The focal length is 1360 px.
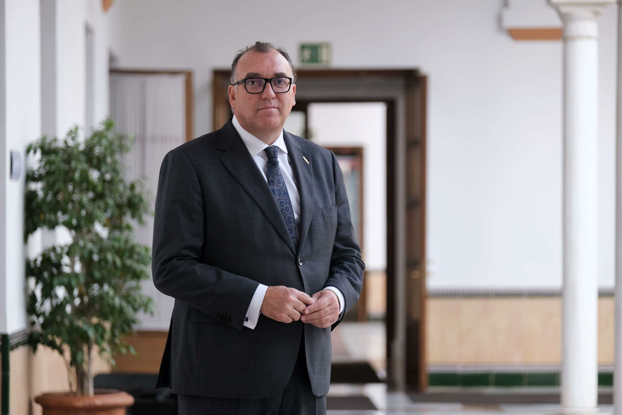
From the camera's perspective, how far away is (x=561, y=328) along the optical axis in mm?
8832

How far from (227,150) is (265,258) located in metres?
0.32

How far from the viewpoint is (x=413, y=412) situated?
1031cm

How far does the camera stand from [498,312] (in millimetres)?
11871

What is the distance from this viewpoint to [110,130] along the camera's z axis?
8202 mm

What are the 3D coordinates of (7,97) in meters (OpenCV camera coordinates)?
(-1.38, -0.50, 6.16)

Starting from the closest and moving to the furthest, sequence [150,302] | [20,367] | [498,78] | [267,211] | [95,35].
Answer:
[267,211], [20,367], [150,302], [95,35], [498,78]

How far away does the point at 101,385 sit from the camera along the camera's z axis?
8471 mm

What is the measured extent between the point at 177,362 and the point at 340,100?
10.2 meters

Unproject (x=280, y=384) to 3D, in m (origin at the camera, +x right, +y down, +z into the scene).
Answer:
(-0.08, 0.45, 3.45)

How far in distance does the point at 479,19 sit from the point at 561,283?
9.39ft

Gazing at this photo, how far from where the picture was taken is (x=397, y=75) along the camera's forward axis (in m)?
12.1

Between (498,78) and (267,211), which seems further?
(498,78)

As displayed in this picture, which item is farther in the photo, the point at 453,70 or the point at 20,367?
the point at 453,70

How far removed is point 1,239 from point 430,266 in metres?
6.39

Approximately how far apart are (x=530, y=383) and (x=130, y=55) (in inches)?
177

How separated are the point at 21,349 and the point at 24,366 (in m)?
0.15

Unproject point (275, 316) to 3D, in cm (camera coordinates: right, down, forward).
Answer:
(-9, 27, 339)

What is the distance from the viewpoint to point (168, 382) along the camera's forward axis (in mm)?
3743

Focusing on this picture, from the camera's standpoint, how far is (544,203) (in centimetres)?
1196

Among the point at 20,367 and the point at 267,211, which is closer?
the point at 267,211

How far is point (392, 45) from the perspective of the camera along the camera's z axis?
38.7 ft

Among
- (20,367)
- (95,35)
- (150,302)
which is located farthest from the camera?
(95,35)
